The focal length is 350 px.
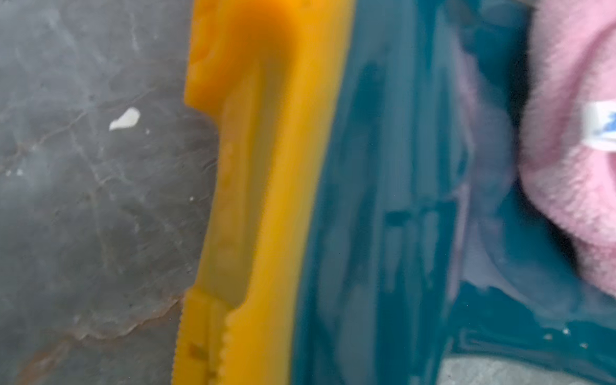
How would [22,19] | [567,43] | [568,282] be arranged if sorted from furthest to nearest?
[568,282], [567,43], [22,19]

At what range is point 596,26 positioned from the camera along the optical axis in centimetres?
14.7

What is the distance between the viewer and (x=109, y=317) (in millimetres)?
112

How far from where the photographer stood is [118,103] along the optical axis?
0.422 ft

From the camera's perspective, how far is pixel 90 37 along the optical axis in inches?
5.14

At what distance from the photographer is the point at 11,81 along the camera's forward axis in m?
0.12

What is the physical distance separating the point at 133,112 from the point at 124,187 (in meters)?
0.03

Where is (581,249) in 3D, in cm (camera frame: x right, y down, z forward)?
(11.3, 2.3, 15.5)

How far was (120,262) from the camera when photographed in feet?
0.38

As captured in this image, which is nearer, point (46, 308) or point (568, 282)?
point (46, 308)

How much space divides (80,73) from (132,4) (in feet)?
0.11

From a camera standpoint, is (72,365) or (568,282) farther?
(568,282)

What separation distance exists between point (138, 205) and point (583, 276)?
0.628ft

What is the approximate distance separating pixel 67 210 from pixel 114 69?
2.06 inches

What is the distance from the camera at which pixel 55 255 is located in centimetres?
11.0

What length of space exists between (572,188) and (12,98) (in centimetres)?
20.0

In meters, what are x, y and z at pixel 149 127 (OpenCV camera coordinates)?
(-0.061, -0.022, 0.131)

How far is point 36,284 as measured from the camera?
0.11 meters

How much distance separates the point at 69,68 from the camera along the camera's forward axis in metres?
0.13

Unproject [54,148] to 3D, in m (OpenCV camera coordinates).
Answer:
(-0.089, -0.014, 0.118)

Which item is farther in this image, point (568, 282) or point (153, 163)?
point (568, 282)

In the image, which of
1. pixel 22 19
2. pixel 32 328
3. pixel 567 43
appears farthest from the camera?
pixel 567 43
